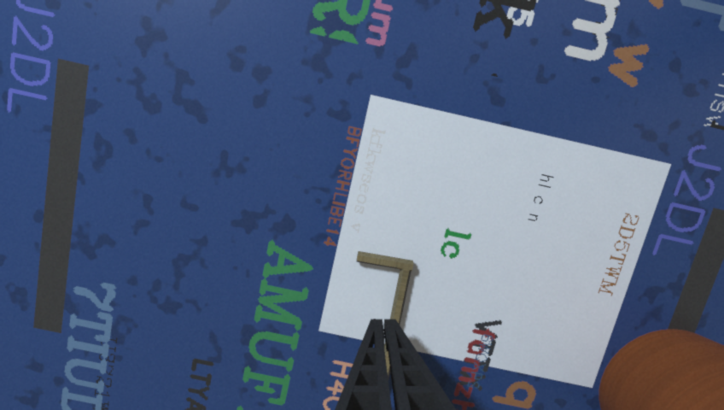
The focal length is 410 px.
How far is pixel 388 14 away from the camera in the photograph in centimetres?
15.3

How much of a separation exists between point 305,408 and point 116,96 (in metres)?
0.15

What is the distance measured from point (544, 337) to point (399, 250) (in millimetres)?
74

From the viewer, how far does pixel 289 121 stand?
0.16m

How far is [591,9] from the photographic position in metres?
0.15

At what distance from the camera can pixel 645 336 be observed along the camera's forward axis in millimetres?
173

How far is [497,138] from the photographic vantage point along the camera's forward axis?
0.16 m

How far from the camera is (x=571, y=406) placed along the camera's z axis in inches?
7.11

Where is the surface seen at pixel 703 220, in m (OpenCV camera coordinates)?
(0.139, 0.006, 0.166)

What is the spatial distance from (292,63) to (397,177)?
0.196 feet

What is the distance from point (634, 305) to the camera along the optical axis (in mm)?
172

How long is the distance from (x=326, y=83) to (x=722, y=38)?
0.495ft

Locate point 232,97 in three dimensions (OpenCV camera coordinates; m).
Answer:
(-0.050, -0.042, 0.158)

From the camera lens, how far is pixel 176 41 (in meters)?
0.15

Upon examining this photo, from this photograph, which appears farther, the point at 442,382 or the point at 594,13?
the point at 442,382
